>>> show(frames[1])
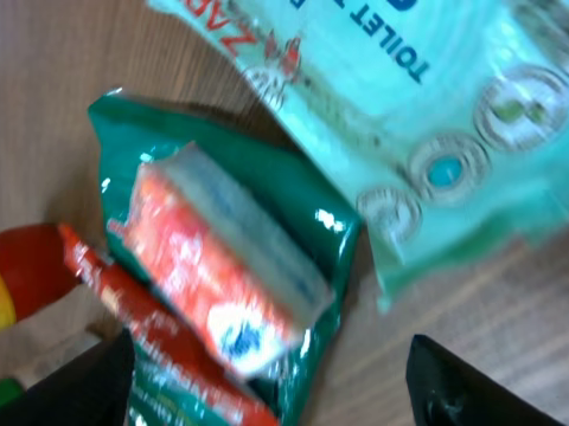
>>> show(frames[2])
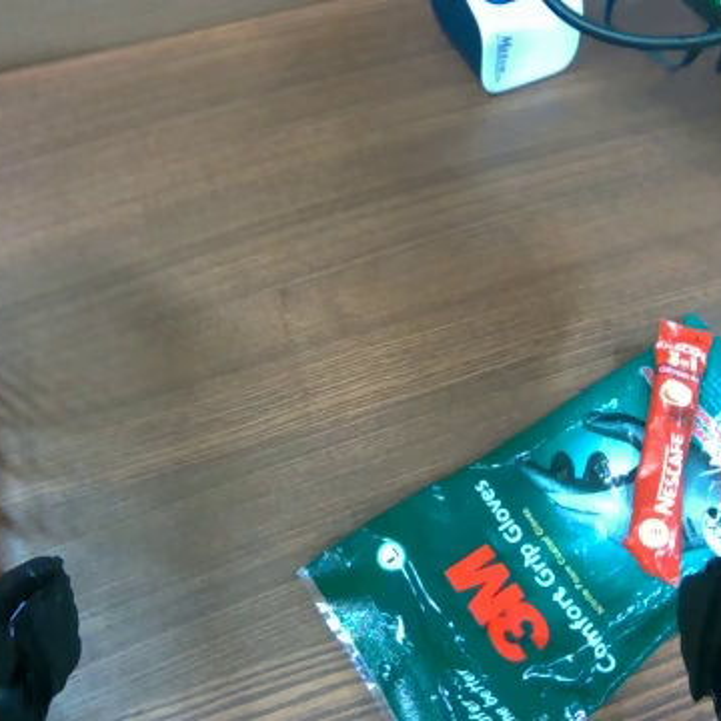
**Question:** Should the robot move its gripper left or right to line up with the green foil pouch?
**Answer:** right

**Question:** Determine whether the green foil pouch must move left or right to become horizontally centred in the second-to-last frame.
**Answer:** right

